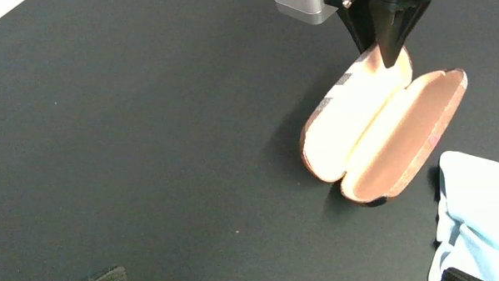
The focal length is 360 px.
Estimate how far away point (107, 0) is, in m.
0.459
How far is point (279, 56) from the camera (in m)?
0.400
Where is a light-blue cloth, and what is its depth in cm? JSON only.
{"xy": [482, 236], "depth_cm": 27.1}
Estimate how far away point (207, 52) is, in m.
0.405
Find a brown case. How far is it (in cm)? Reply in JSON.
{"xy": [377, 122], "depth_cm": 33.1}
